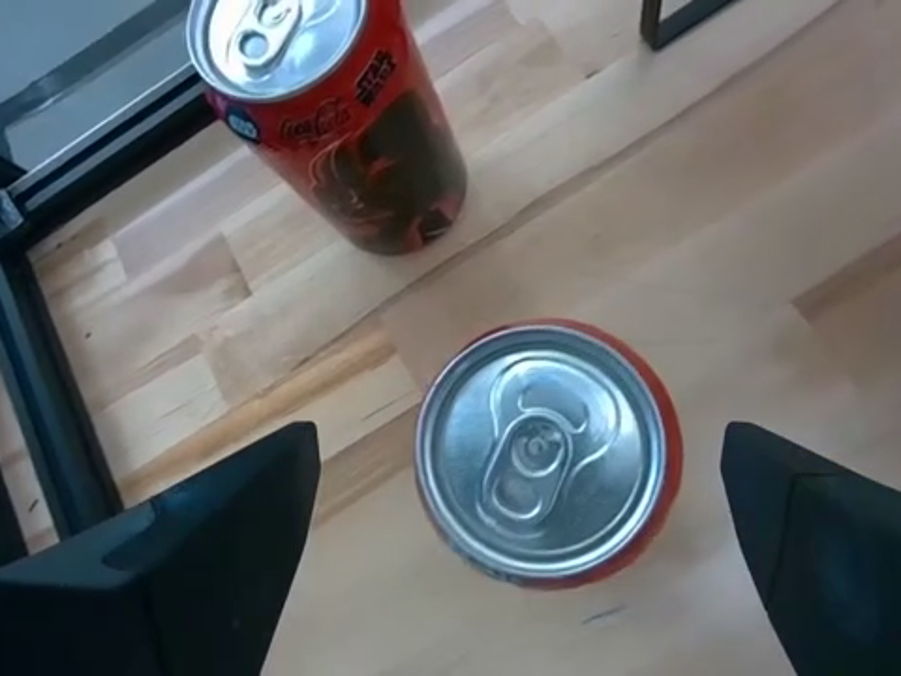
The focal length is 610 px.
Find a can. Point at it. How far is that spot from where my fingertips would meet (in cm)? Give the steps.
Where the fingertips would meet: at (516, 450), depth ≈ 11.0 cm
Can: at (310, 66), depth ≈ 16.3 cm
Forward = object depth - fingertip depth = 16.3 - 11.0 = 5.3 cm
Right of the fingertips ≈ -5.0 cm
Down from the fingertips ≈ -9.4 cm
Straight-line distance = √(forward² + right² + down²) = √(5.3² + (-5.0)² + (-9.4)²) = 11.9 cm
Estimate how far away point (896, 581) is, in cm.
6.6
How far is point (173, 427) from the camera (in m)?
0.286
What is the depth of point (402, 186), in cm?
21.6
